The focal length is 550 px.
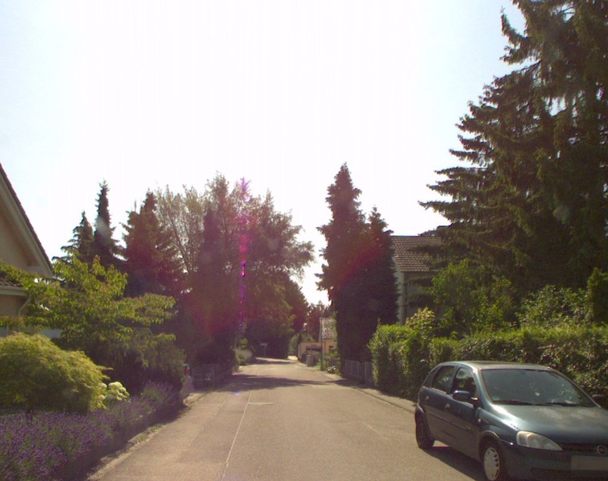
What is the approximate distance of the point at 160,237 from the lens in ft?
87.5

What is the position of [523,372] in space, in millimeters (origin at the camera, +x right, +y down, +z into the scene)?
(2805, 1720, 7337)

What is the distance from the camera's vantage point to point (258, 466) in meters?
6.64

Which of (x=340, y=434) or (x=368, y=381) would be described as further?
(x=368, y=381)

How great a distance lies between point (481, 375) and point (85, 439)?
16.6ft

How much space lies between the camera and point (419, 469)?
6.74 meters

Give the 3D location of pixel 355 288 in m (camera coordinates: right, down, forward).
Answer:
(2.72, 2.70, 31.35)

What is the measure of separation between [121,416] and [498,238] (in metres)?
19.6

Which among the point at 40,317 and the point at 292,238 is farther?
the point at 292,238

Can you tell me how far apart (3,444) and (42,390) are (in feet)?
8.50

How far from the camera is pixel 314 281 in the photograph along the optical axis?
34335mm

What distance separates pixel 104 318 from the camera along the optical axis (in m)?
13.3

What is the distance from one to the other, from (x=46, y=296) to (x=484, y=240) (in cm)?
1587

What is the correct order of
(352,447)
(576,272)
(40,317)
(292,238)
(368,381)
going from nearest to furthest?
(352,447) < (40,317) < (576,272) < (368,381) < (292,238)

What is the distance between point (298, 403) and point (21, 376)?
9.14 metres

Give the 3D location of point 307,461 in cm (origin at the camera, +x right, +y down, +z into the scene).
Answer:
(4, 286, 690)

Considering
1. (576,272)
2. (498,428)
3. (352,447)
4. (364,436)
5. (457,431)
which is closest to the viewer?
(498,428)

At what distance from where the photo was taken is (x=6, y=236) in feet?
49.7

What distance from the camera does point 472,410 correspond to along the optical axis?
6.97 meters

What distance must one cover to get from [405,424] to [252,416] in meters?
3.31

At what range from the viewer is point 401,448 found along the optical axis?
813 centimetres

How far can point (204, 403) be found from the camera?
14246 mm

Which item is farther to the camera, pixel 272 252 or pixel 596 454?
pixel 272 252
